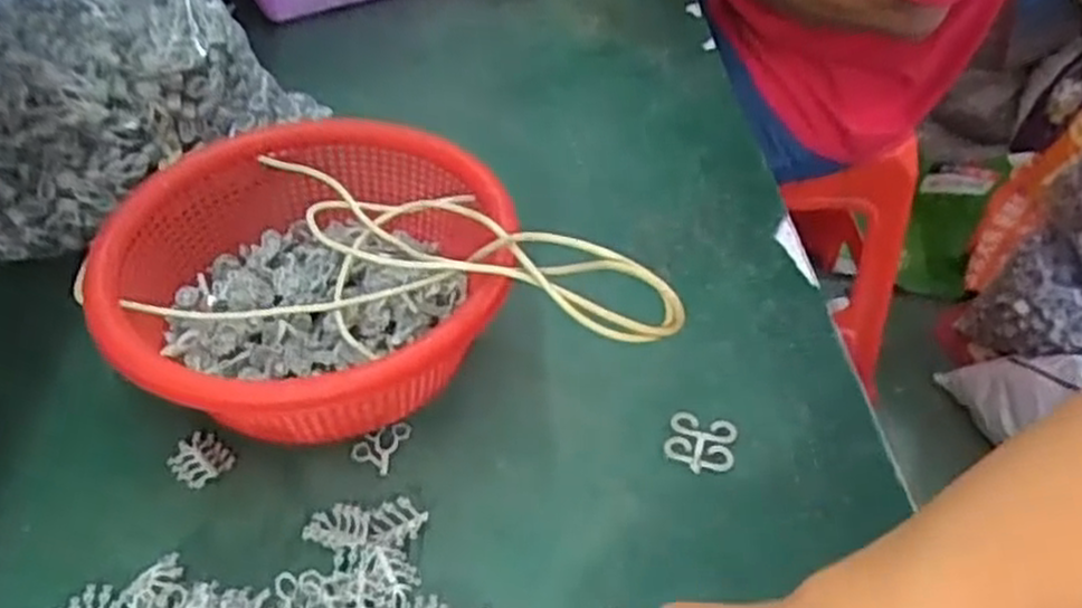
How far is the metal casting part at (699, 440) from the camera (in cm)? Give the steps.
Edge pixels: (664, 441), (735, 441)
Physical size ≈ 4.0 cm
Size in pixels = 735 - 664 = 71 px
Focal length ≈ 860 px
Distance from the camera = focal length × physical size / size in pixels = 860 × 4.0 / 71 = 48.5 cm
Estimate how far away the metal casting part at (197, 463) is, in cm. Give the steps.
Edge pixels: (175, 477), (226, 442)
Physical size ≈ 3.4 cm
Size in pixels = √((226 - 175)² + (477 - 442)²) = 62 px
Distance from the camera = focal length × physical size / size in pixels = 860 × 3.4 / 62 = 47.2 cm
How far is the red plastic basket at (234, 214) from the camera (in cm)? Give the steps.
Edge pixels: (83, 282), (511, 282)
Physical size ≈ 25.1 cm
Size in pixels = 511 - 83 = 428 px
Distance from the camera = focal length × physical size / size in pixels = 860 × 25.1 / 428 = 50.4 cm
